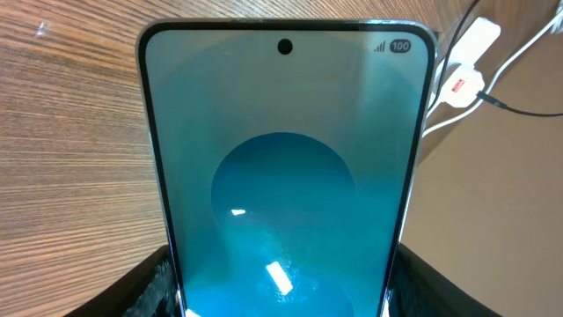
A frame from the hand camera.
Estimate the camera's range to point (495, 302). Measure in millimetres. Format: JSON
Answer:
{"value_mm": 692}
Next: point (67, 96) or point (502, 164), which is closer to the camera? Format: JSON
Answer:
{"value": "point (67, 96)"}
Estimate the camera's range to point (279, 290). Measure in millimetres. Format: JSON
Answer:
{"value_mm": 93}
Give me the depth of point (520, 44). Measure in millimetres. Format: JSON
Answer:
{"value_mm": 570}
